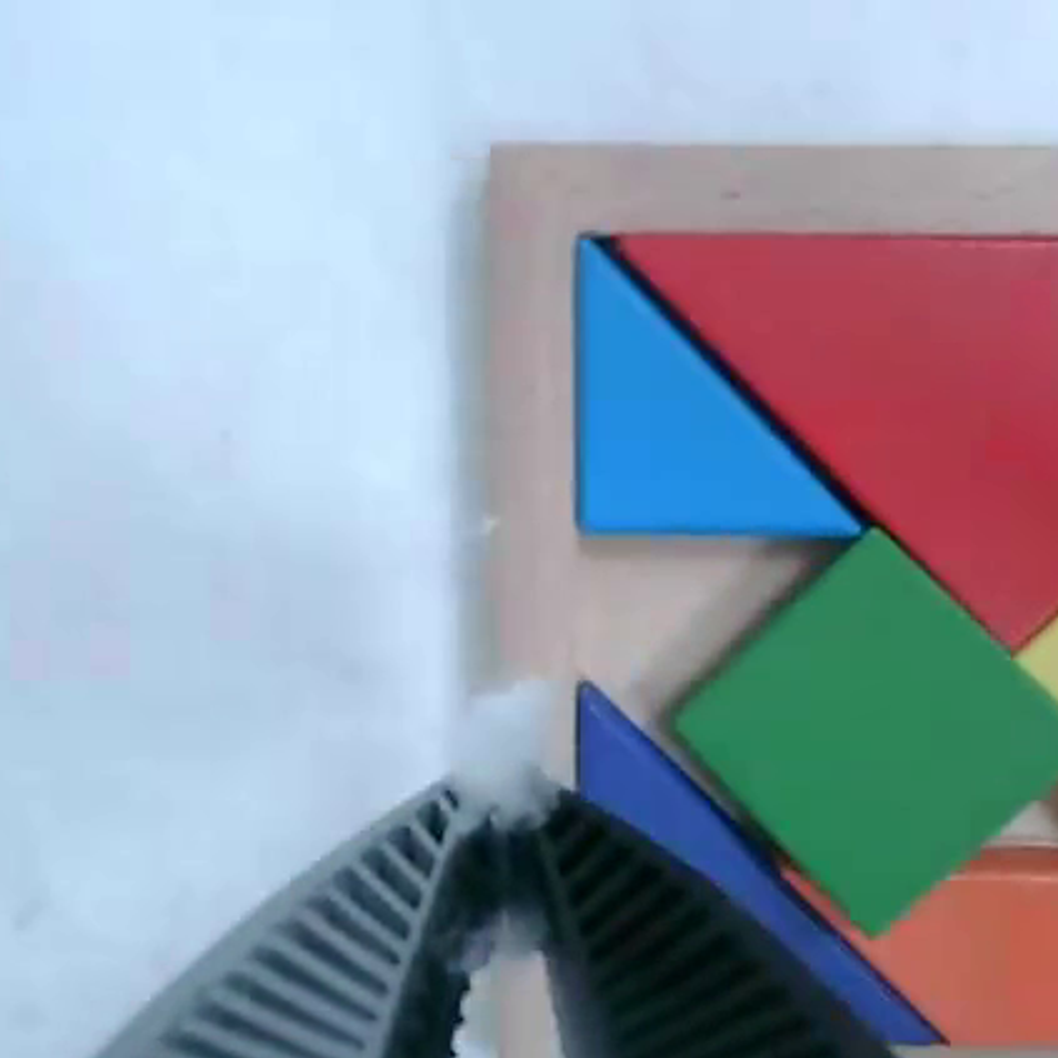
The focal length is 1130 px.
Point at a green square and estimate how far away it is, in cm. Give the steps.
Pixel: (874, 726)
Edge pixels: (767, 623), (985, 841)
Apparent size = √((985 - 767)² + (841 - 623)²) = 308 px
Real size ≈ 3.8 cm
Distance from the camera = focal length × real size / apparent size = 1130 × 3.8 / 308 = 13.9 cm
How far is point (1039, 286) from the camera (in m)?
0.13
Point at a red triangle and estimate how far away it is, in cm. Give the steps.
Pixel: (1016, 398)
Edge pixels: (991, 628), (996, 238)
Apparent size = √((996 - 991)² + (628 - 238)²) = 390 px
Real size ≈ 4.6 cm
Distance from the camera = focal length × real size / apparent size = 1130 × 4.6 / 390 = 13.3 cm
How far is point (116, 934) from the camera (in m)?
0.15
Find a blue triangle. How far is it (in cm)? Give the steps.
Pixel: (679, 456)
Edge pixels: (577, 519), (725, 380)
Apparent size = √((725 - 577)² + (519 - 380)²) = 203 px
Real size ≈ 2.4 cm
Distance from the camera = focal length × real size / apparent size = 1130 × 2.4 / 203 = 13.4 cm
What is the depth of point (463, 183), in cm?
13.6
